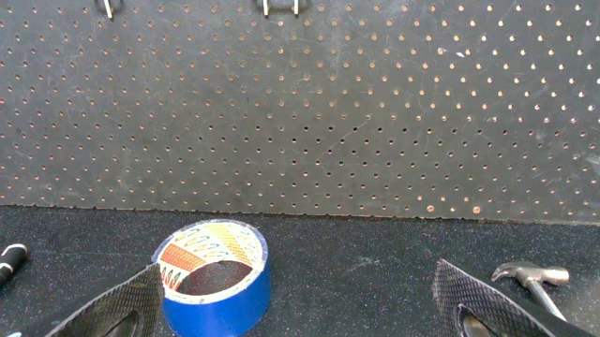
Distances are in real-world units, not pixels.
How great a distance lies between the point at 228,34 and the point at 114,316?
27.7cm

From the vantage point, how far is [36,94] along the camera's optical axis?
33.0 centimetres

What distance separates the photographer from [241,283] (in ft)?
0.724

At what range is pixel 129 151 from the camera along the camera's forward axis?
34.6cm

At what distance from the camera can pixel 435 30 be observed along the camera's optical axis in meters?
0.274

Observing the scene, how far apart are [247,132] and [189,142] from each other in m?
0.067

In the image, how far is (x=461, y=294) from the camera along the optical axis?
0.082m

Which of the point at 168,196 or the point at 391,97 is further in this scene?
the point at 168,196

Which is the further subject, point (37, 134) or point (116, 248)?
point (37, 134)

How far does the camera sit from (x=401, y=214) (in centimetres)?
34.6

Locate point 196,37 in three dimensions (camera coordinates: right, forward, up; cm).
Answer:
(-9.9, 29.6, 13.0)

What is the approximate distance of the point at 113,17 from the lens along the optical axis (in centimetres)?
29.7

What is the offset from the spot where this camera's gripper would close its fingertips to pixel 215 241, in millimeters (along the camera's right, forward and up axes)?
(-78, 186, -35)

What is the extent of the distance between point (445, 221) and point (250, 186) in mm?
223

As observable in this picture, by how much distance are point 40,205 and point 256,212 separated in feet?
0.893

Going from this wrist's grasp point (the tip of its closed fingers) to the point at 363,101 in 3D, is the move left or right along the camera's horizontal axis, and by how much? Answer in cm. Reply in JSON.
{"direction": "right", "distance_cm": 6.4}

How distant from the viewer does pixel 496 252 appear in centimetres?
30.3

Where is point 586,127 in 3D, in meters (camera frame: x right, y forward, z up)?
(0.273, 0.289, 0.042)

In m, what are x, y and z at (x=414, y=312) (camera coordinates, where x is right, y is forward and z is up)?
(0.096, 0.251, -0.116)

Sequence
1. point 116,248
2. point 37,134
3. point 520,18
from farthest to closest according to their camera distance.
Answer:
1. point 37,134
2. point 116,248
3. point 520,18

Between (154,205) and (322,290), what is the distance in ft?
0.748

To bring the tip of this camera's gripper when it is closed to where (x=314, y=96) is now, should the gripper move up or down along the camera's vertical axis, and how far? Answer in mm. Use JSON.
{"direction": "up", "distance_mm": 105}

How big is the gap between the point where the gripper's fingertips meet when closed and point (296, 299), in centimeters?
18.1

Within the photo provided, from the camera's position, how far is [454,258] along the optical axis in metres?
0.297

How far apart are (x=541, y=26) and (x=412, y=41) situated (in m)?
0.108

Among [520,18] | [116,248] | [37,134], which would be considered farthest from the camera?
[37,134]

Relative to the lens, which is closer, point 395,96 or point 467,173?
point 395,96
